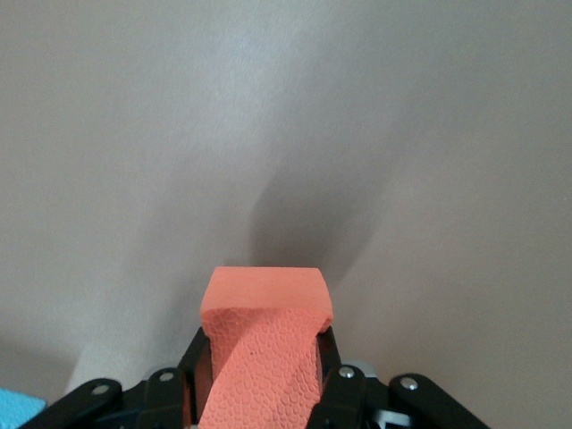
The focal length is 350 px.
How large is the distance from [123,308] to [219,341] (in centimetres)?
12.8

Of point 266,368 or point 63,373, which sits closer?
point 266,368

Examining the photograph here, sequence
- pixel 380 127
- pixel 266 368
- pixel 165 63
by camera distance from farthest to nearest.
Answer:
pixel 380 127
pixel 165 63
pixel 266 368

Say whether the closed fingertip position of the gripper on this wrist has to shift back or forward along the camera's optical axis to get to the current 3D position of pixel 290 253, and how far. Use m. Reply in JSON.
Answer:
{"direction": "forward", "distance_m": 0.081}

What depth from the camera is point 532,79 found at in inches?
9.47

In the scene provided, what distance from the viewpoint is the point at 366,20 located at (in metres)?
0.22

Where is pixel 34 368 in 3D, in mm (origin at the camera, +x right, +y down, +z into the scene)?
(-178, 107, 240)

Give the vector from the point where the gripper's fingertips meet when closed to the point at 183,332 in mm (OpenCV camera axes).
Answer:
(-64, 24, 83)

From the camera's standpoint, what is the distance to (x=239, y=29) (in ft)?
0.71

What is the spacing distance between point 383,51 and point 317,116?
2.40 inches

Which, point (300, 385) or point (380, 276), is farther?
point (380, 276)

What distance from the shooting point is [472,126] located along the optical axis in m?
0.24

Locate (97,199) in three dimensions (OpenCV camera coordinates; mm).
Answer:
(-125, -11, 225)

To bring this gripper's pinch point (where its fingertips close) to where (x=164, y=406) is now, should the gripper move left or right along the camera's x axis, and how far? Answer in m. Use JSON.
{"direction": "left", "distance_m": 0.023}

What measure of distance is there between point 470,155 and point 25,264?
1.031ft

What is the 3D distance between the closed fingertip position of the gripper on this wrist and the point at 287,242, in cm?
9.0

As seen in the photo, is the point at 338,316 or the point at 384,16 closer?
the point at 384,16

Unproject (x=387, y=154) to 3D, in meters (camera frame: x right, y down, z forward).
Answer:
(0.069, -0.043, 0.239)

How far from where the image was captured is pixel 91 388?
0.10 metres

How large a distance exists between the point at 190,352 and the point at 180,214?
0.12 metres

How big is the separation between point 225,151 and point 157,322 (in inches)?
5.09

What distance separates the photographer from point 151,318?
243 millimetres

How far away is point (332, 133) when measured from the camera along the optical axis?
0.764 feet

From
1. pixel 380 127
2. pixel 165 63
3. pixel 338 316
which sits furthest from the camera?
pixel 338 316

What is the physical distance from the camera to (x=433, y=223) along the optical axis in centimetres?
25.2

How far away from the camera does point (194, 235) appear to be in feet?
0.77

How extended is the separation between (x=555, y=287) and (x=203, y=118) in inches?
11.72
